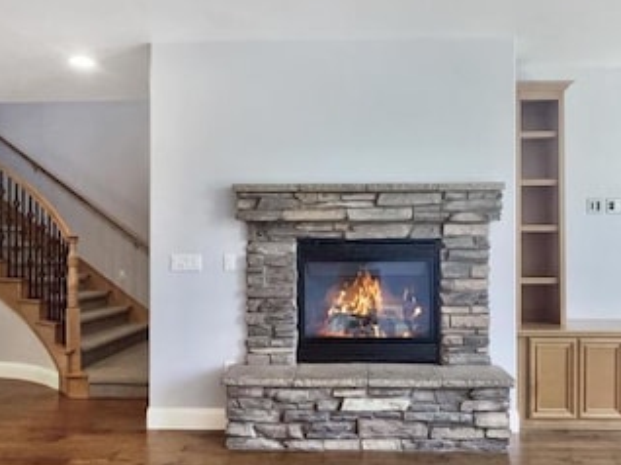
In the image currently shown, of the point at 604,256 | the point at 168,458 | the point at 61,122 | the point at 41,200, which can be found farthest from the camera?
the point at 61,122

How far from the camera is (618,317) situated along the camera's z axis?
437 centimetres

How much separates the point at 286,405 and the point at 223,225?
129 centimetres

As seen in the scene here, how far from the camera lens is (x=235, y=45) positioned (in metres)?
3.91

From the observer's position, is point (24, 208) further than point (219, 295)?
Yes

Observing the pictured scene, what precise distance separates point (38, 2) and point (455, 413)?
3548 millimetres

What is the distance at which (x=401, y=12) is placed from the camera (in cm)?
338

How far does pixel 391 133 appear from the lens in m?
3.83

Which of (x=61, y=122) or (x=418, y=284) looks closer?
(x=418, y=284)

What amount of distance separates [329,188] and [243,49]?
3.83 feet

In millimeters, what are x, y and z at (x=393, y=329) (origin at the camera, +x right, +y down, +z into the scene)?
(591, 674, 3861)

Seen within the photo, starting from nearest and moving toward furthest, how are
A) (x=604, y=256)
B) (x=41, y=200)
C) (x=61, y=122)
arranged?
(x=604, y=256), (x=41, y=200), (x=61, y=122)

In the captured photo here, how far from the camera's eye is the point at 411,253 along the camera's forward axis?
12.4ft

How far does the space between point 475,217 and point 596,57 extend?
175 centimetres

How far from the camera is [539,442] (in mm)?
3589

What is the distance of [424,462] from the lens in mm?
3327

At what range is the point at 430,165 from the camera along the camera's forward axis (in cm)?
381

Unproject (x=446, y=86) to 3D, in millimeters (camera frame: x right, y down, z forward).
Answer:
(947, -1007, 3787)

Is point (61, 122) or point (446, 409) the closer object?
point (446, 409)

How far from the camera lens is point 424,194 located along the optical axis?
3679 millimetres

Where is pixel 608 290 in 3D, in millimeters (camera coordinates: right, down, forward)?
(2442, 469, 4412)

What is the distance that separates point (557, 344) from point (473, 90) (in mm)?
1872

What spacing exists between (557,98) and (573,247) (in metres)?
1.24
